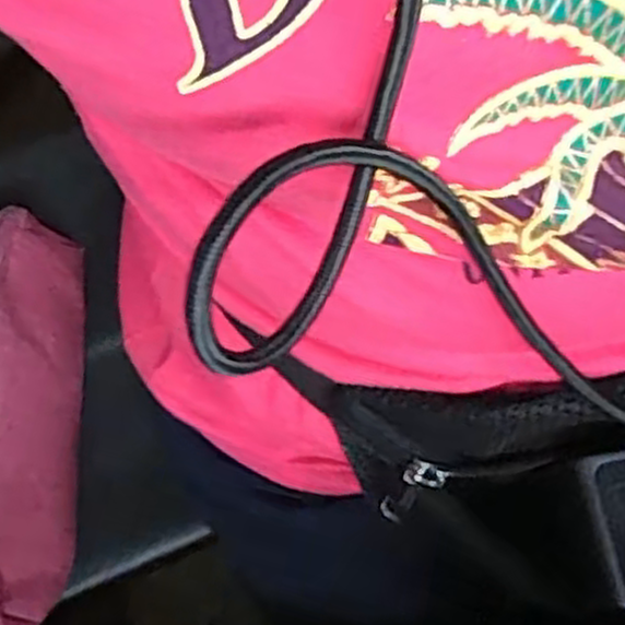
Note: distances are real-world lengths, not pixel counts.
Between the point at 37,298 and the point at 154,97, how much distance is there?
30.8 cm

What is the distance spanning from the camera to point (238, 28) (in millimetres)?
170

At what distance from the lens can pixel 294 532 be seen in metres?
0.423

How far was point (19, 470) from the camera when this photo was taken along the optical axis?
0.446 metres

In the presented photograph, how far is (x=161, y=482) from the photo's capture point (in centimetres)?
49.4

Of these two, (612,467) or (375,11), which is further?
(612,467)

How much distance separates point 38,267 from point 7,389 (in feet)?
0.242

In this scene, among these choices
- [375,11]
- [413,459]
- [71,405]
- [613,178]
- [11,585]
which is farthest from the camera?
[71,405]

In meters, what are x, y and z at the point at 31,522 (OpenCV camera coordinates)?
(-0.145, 0.107, 0.448)

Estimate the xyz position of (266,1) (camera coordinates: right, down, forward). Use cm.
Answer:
(-0.9, -6.2, 16.6)

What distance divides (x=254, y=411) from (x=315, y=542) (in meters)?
0.090

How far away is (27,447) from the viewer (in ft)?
1.480

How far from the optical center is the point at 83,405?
1.661 feet

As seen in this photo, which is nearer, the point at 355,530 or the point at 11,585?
the point at 355,530

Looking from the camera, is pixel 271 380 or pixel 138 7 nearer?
pixel 138 7

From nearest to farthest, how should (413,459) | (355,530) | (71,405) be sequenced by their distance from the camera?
(413,459), (355,530), (71,405)

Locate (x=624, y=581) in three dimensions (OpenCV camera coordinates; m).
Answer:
(0.093, 0.080, 0.268)

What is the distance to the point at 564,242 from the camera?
0.212 m

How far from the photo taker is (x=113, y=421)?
0.508m

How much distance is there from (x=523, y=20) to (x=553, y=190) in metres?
0.043

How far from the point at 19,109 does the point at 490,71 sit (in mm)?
1064

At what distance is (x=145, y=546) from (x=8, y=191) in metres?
0.228

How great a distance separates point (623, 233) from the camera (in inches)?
8.20
